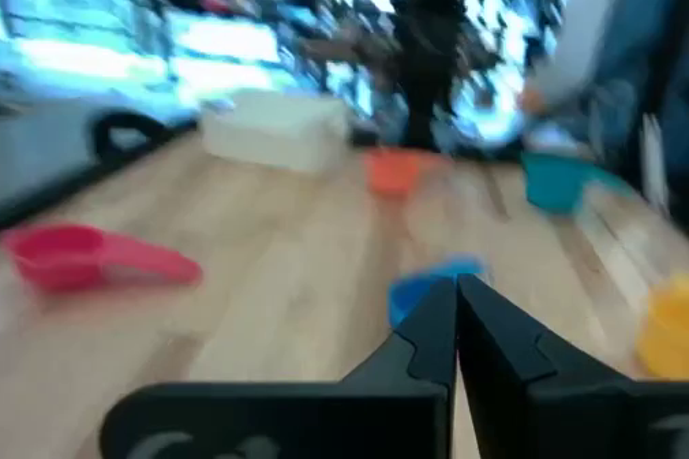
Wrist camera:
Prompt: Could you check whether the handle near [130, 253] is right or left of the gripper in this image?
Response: left

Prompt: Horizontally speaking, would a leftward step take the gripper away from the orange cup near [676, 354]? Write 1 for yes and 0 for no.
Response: 1

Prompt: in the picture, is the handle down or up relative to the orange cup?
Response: up

